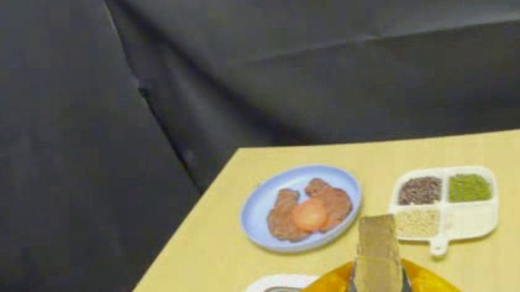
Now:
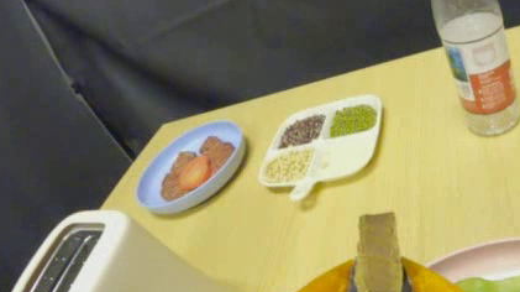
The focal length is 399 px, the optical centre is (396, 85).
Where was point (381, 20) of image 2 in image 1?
[478, 92]
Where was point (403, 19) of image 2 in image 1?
[499, 95]
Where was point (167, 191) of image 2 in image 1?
[277, 228]
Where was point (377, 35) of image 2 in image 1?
[468, 101]
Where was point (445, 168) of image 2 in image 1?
out of view
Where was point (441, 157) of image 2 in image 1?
out of view
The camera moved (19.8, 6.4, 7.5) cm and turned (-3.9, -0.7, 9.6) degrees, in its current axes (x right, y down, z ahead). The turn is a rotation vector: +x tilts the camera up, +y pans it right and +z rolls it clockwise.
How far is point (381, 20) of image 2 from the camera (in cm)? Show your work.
In image 1: (478, 92)
Lens distortion: too large to triangulate
Depth ≈ 73.9 cm
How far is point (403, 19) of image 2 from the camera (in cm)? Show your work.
In image 1: (499, 95)
Lens distortion: too large to triangulate
Depth ≈ 73.8 cm
